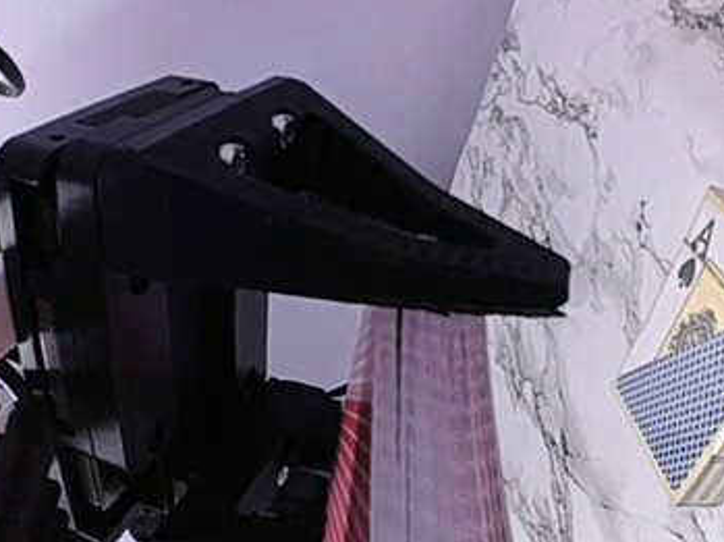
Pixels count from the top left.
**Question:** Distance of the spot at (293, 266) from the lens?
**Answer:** The spot at (293, 266) sits about 11.4 centimeters away.

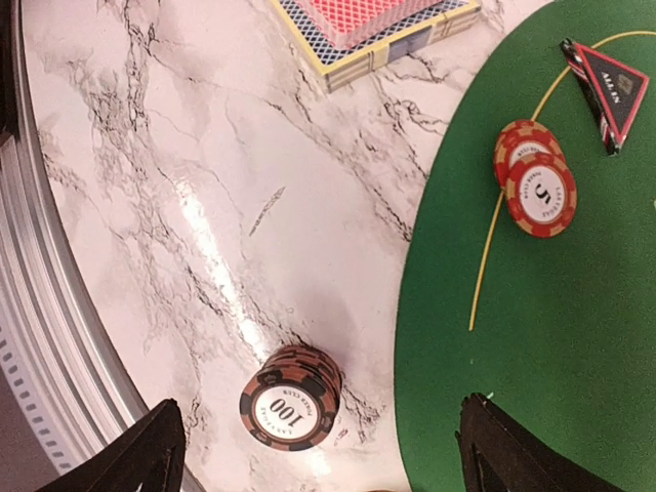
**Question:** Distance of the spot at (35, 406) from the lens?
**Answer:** The spot at (35, 406) sits about 19.1 centimeters away.

